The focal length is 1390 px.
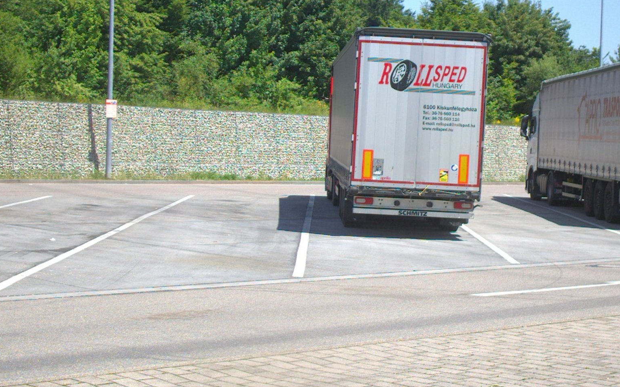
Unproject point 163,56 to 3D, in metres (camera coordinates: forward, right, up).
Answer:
(53.00, -5.60, 5.20)

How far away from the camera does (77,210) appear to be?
31.0 meters

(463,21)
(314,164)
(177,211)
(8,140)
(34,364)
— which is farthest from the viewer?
(463,21)

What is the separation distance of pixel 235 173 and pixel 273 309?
37.0 meters

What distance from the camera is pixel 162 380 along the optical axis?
8689 mm

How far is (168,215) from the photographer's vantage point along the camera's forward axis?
30452 mm

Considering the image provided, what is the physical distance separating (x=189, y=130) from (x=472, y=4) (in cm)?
2376

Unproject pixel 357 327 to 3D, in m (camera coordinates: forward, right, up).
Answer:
(12.80, 0.44, -1.23)

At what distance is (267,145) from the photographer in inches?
2122

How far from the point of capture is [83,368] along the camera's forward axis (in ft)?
32.7

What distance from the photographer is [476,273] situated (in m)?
20.4

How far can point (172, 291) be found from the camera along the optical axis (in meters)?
16.9

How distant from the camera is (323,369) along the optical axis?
30.7 ft

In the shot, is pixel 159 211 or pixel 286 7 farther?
pixel 286 7

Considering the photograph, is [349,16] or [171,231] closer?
[171,231]

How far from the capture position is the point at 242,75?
187 ft

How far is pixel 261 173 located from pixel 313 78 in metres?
8.46

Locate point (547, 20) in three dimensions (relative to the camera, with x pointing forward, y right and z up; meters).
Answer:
(70.59, 12.12, 8.76)

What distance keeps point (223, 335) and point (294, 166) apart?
4255 centimetres

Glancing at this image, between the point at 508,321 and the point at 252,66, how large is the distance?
44.3m

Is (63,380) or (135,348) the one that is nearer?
(63,380)

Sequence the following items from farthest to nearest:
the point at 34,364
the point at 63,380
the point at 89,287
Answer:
the point at 89,287
the point at 34,364
the point at 63,380

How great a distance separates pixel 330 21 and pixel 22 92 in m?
16.1
